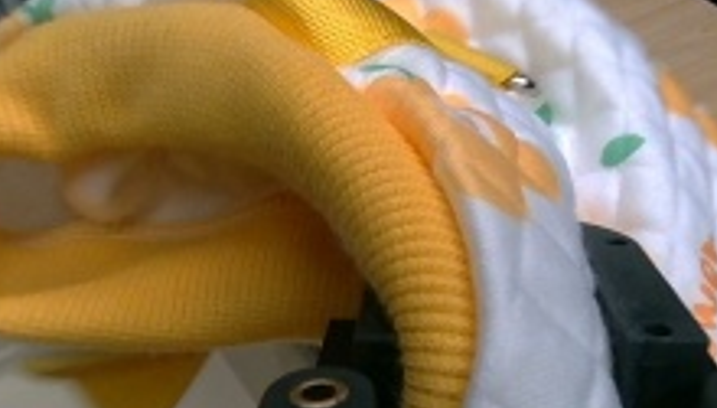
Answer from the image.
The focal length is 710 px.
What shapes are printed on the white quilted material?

Orange flowers and green leaves

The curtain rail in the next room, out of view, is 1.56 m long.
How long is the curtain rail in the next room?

1.56 m

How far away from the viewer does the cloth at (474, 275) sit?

2.9 in

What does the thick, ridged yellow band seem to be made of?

It seems to be made of stretchy ribbed knit fabric.

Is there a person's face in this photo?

No, there is no face in view.

